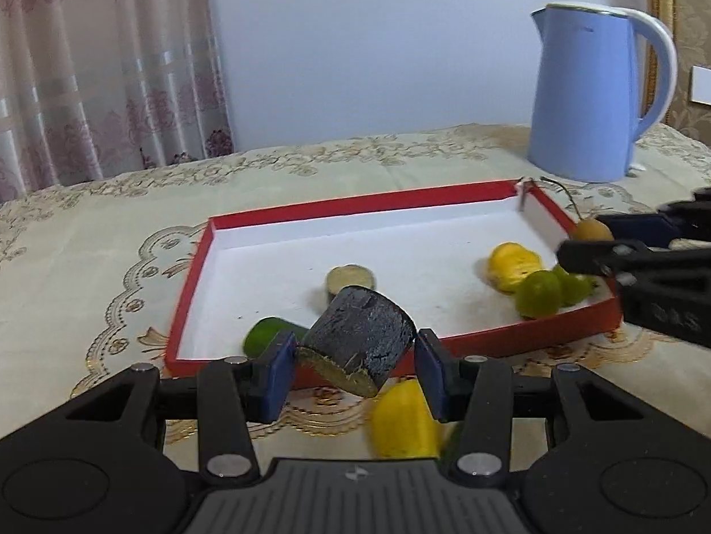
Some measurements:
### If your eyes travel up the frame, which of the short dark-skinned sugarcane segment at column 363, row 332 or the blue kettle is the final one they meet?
The blue kettle

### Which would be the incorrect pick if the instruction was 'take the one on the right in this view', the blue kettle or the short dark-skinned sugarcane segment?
The short dark-skinned sugarcane segment

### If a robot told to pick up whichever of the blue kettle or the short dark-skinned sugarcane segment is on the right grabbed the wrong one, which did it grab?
The short dark-skinned sugarcane segment

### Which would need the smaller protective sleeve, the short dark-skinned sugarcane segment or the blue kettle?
The short dark-skinned sugarcane segment

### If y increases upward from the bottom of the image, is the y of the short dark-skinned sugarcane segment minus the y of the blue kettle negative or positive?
Negative

